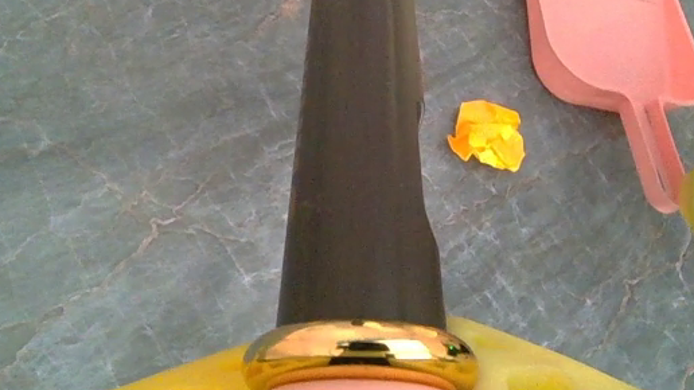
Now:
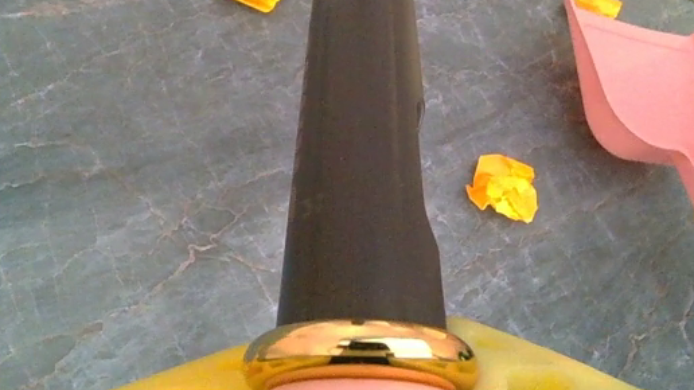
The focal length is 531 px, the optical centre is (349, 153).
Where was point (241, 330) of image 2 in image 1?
[212, 303]
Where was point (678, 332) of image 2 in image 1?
[674, 274]
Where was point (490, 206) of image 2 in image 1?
[473, 156]
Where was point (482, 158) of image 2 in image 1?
[464, 104]
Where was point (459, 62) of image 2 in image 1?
[437, 2]
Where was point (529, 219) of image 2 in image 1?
[515, 168]
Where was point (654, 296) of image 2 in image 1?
[649, 238]
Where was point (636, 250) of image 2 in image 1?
[631, 192]
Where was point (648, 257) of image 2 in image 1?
[644, 198]
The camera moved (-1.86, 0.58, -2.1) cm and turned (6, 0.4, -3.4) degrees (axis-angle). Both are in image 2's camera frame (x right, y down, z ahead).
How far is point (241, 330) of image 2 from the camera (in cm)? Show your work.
Match in image 1: (212, 303)
Lens distortion: small
With the camera's turn undone = (212, 303) rotated by (-6, -0.4, 3.4) degrees = (192, 356)
Parallax in x = 192 − 241 = -49 px
Pixels from centre = 192 − 349 = -157 px
Depth = (focal length × move right − pixels from centre × move ahead) / parallax = (531 × (-1.86) − (-157) × (-2.1)) / (-49) = (-987.66 − 329.7) / (-49) = -1317.36 / (-49) = 26.9 cm
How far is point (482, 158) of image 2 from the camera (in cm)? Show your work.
Match in image 1: (464, 104)
Lens distortion: small
With the camera's turn undone = (464, 104) rotated by (-6, -0.4, 3.4) degrees = (461, 166)
Parallax in x = 461 − 482 = -21 px
Pixels from centre = 461 − 349 = 112 px
Depth = (focal length × move right − pixels from centre × move ahead) / parallax = (531 × (-1.86) − 112 × (-2.1)) / (-21) = (-987.66 − (-235.2)) / (-21) = -752.46 / (-21) = 35.8 cm
